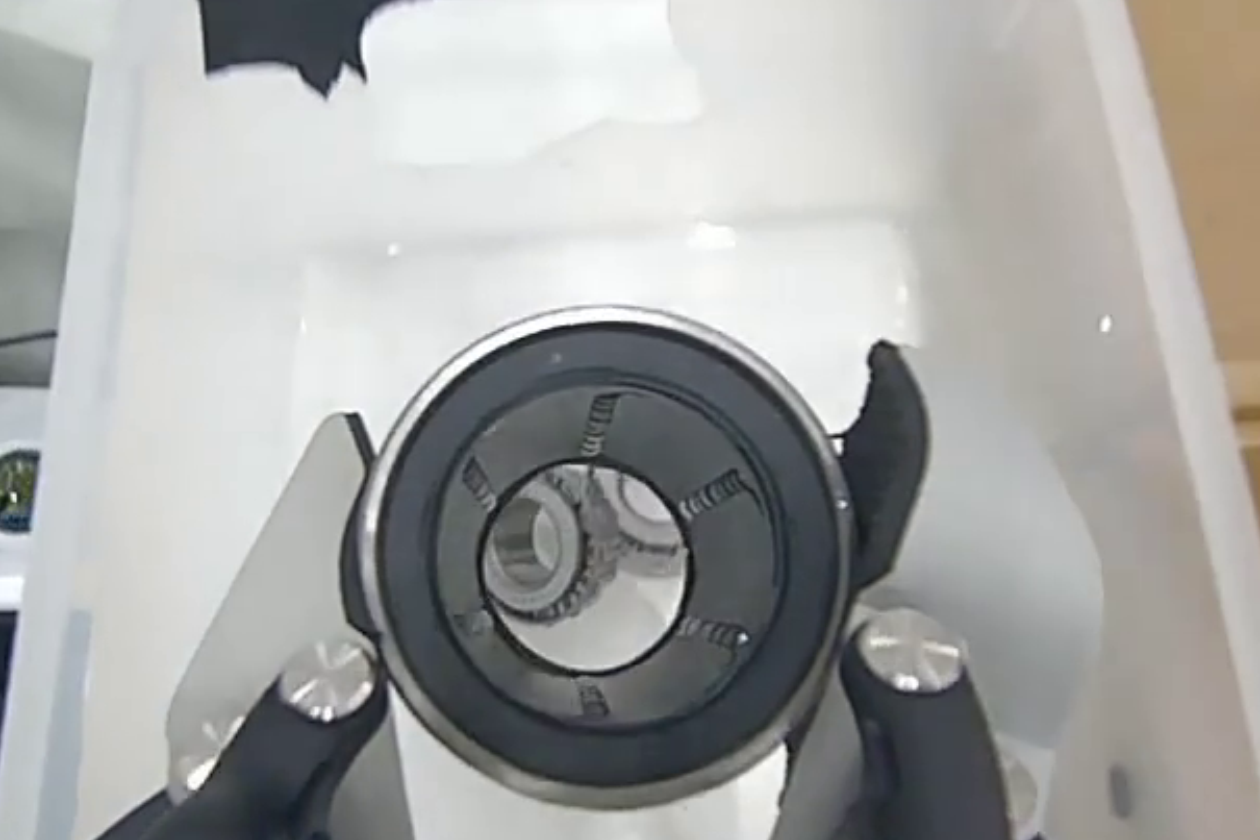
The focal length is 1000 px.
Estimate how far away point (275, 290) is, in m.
0.282
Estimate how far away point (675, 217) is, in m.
0.274
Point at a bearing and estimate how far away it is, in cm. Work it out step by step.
Location: (765, 559)
Edge pixels: (448, 747), (767, 370)
Span in the image = sqrt((767 - 448)^2 + (747 - 370)^2) = 494 px
Physical span ≈ 4.9 cm
Distance = focal length * physical span / span in the image = 1000 * 4.9 / 494 = 9.9 cm
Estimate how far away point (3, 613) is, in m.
0.484
